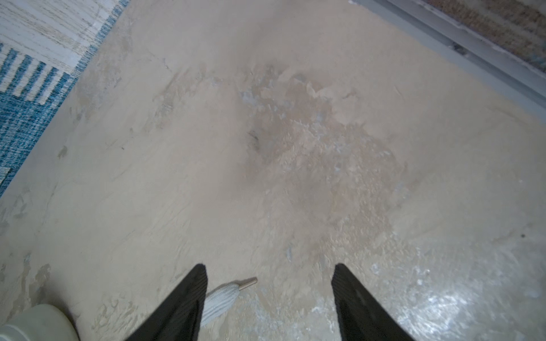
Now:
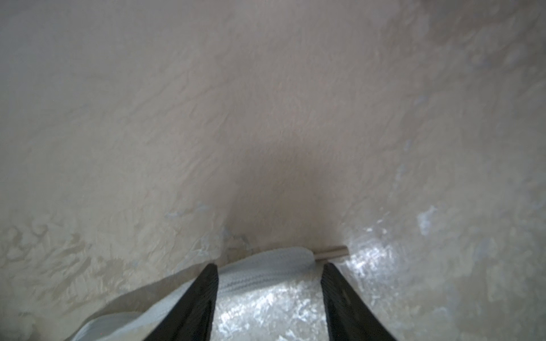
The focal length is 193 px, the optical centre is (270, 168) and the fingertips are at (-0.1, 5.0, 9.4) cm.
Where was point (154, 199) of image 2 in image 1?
[164, 272]
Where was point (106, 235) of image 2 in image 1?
[144, 298]
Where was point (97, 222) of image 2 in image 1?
[140, 292]
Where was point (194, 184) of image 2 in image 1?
[181, 259]
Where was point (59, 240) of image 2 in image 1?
[123, 307]
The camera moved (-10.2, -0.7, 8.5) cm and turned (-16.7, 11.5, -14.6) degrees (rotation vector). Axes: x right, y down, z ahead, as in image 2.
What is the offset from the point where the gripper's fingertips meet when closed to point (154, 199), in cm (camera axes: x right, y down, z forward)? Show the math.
In image 1: (164, 272)
Lens distortion: small
Corrected for the turn = (164, 272) rotated by (16.7, -11.5, 14.6) degrees = (102, 183)
Disparity in x = 102 - 154 = -52 px
Pixels from centre = 102 - 270 = -168 px
Depth = (focal length × move right - pixels from centre × move ahead) / disparity = (193 × (-10.2) - (-168) × 8.5) / (-52) = (-1968.6 - (-1428)) / (-52) = -540.6 / (-52) = 10.4 cm
Right of the camera = (x - centre x) × depth / focal length = (154 - 270) × 10.4 / 193 = -6.3 cm
Down from the camera = (y - centre y) × depth / focal length = (199 - 168) × 10.4 / 193 = 1.7 cm
From the fingertips = (right, down, depth) - fingertips = (-6.3, 1.7, 10.4) - (-0.1, 5.0, 9.4) = (-6.2, -3.3, 1.0) cm
Between the fingers? no
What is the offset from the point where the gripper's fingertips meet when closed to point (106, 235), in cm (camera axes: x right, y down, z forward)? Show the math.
In image 1: (144, 298)
Lens distortion: small, but non-square pixels can throw off triangulation
Estimated depth ≈ 11.3 cm
Right of the camera ≈ -9.6 cm
Down from the camera ≈ 3.7 cm
From the fingertips = (right, down, depth) - fingertips = (-9.6, 3.7, 11.3) - (-0.1, 5.0, 9.4) = (-9.5, -1.3, 1.9) cm
Between the fingers? no
